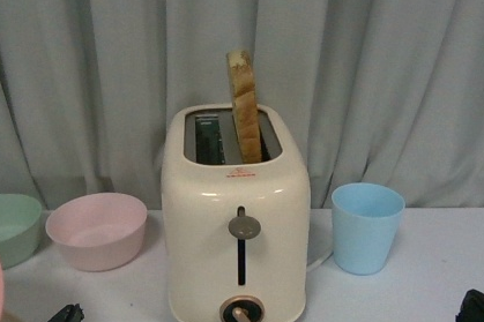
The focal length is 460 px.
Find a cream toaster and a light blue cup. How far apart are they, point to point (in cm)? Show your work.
Cream toaster: at (235, 216), depth: about 35.8 cm
Light blue cup: at (369, 204), depth: about 51.8 cm
Offset across the image: about 15.9 cm
Depth offset = 51.8 - 35.8 = 16.0 cm
Total distance = sqrt(offset across the image^2 + depth offset^2) = sqrt(15.9^2 + 16.0^2) = 22.6 cm
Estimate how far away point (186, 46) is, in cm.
49.1
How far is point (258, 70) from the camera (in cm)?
50.3
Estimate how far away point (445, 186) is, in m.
0.596
